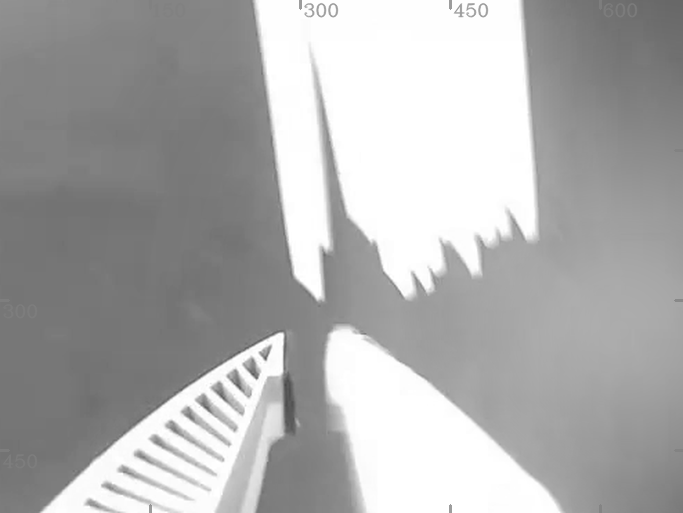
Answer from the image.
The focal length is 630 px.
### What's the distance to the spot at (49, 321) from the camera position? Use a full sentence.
The distance from the camera to the spot at (49, 321) is 27.2 centimetres.

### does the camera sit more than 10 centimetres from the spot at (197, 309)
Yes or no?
yes

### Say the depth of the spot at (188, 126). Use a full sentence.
The spot at (188, 126) lies at roughly 29.4 centimetres from the camera.

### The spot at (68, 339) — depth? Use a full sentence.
From the viewpoint of this photo, the spot at (68, 339) is 26.5 centimetres away.

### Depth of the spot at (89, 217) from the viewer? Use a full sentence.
The distance between the lens and the spot at (89, 217) is 29.0 centimetres.

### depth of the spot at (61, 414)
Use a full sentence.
The spot at (61, 414) appears at a camera distance of 25.1 centimetres.

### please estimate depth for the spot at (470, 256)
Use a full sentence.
The spot at (470, 256) appears at a camera distance of 23.0 centimetres.

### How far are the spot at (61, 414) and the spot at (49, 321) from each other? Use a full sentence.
In the real scene, the spot at (61, 414) and the spot at (49, 321) are separated by 4.4 centimetres, point to point.

